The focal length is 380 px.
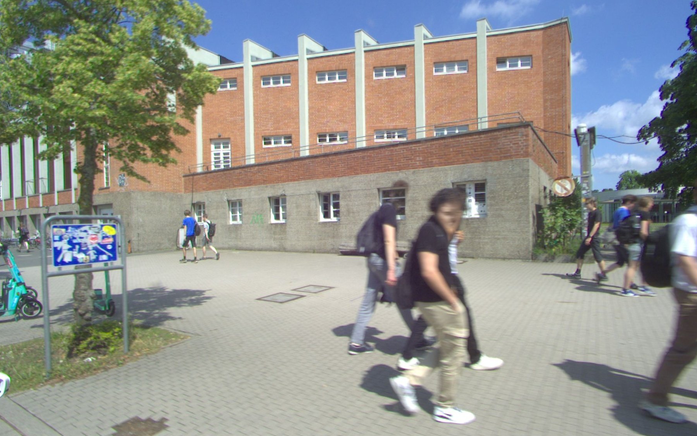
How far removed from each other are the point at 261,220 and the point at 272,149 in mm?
5421

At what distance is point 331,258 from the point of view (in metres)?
14.3

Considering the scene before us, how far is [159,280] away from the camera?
988 cm

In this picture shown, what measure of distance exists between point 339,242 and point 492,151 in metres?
6.82

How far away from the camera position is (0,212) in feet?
120

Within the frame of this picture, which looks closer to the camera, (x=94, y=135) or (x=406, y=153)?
(x=94, y=135)

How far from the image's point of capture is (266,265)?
41.3ft

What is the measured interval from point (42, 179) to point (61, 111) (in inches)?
1355

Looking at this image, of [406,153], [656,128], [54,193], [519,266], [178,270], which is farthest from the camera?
[54,193]

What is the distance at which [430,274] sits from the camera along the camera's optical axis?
2.61 m

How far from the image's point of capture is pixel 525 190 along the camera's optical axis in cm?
1202

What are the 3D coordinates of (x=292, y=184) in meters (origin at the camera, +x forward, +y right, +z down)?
(17.30, -2.54, -1.45)

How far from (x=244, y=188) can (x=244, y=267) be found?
7.79 m

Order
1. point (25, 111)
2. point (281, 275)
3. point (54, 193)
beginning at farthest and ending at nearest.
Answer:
point (54, 193) → point (281, 275) → point (25, 111)

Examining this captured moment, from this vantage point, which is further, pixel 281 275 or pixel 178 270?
pixel 178 270

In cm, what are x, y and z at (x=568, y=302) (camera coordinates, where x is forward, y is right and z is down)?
(655, 378, 139)

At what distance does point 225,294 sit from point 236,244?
11.9m

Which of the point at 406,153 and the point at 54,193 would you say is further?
the point at 54,193

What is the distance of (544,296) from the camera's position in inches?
279

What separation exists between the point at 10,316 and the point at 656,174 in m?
31.8

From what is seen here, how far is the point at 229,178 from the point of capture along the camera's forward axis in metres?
19.7

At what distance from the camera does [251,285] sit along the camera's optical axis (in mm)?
8757

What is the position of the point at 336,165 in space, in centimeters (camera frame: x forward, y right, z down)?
(1596, -51, -208)
